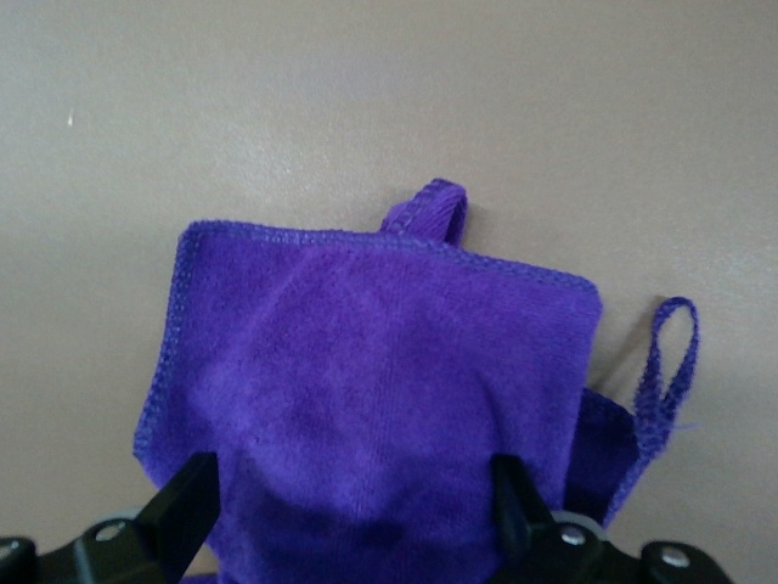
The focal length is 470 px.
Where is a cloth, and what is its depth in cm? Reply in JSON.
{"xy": [377, 365], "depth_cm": 12.9}
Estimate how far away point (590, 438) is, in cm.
14.1
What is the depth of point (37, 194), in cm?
17.1
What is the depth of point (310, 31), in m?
0.158
